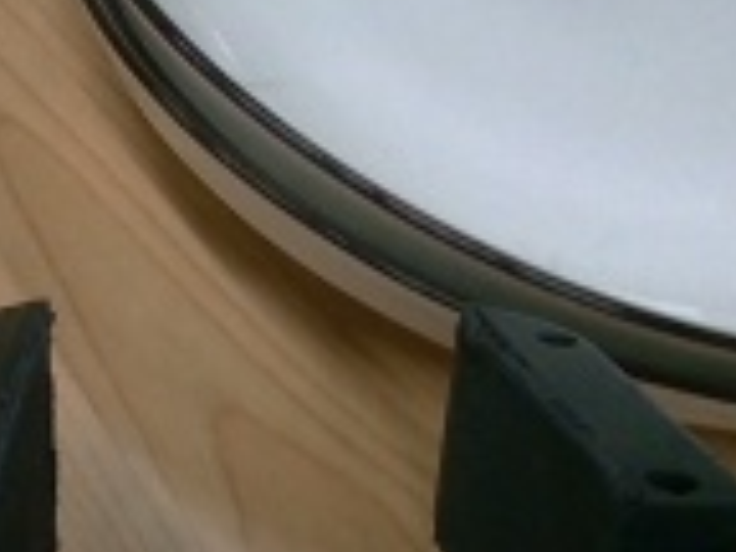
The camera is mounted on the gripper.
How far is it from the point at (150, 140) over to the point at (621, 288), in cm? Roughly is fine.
7 centimeters
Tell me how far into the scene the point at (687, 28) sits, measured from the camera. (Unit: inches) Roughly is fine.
8 inches
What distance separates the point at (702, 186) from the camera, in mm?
174 millimeters
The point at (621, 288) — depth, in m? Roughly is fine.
0.15 meters
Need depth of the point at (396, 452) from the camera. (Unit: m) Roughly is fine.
0.15 meters
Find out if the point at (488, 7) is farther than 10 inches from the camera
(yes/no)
no
